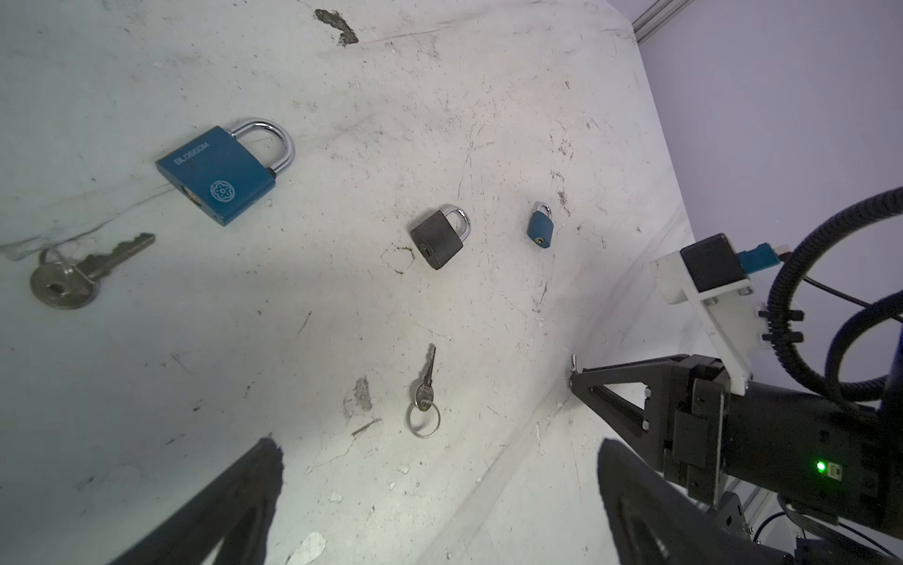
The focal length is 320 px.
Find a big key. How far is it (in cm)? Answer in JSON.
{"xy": [73, 273], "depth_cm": 13.3}
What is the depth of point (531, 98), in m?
0.356
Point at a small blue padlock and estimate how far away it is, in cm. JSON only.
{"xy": [540, 230], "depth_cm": 29.7}
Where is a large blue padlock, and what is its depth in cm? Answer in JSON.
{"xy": [222, 171], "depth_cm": 16.0}
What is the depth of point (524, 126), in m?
0.337
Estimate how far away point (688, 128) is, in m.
0.590
